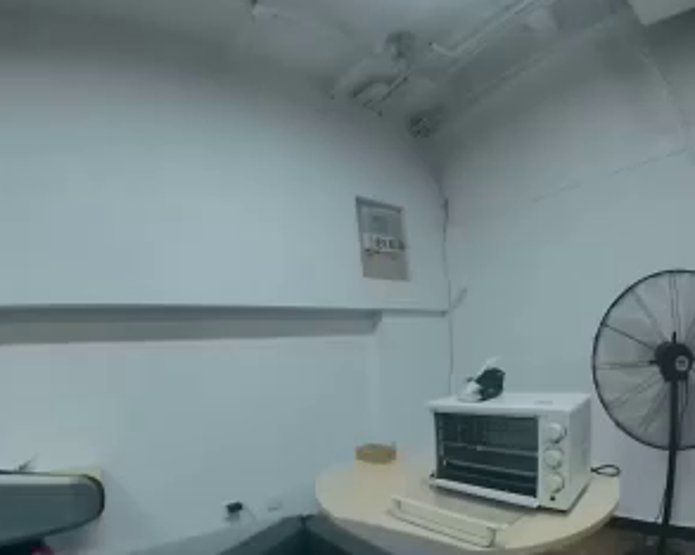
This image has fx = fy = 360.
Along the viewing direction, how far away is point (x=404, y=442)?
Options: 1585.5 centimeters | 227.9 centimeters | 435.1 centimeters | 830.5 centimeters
227.9 centimeters

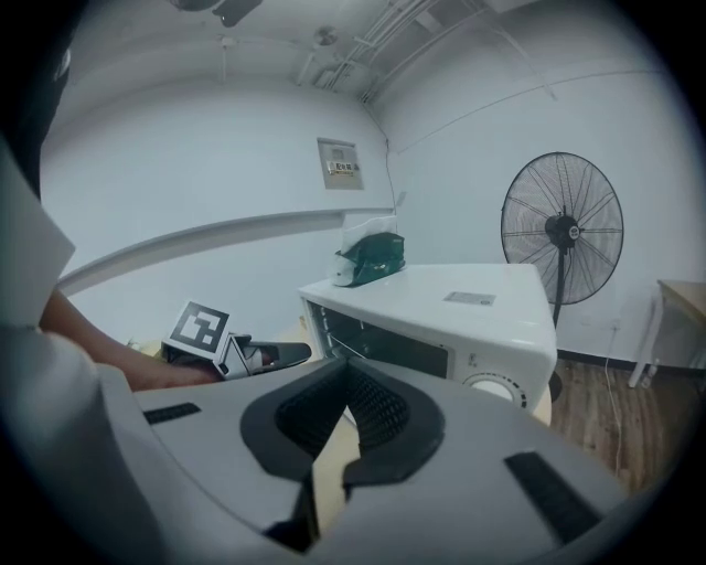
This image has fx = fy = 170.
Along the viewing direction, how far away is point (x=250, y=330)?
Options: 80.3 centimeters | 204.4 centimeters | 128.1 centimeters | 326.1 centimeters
128.1 centimeters

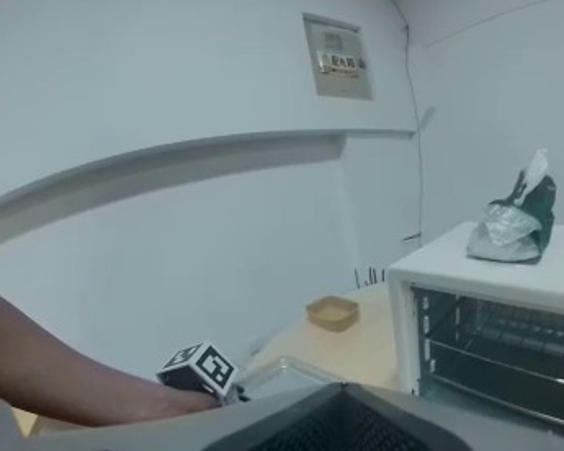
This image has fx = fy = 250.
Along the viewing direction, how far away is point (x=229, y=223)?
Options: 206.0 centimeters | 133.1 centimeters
133.1 centimeters

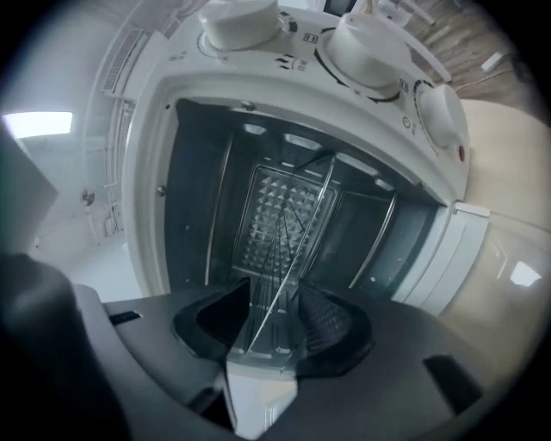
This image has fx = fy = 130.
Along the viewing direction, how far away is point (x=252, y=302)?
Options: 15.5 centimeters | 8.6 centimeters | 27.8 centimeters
27.8 centimeters

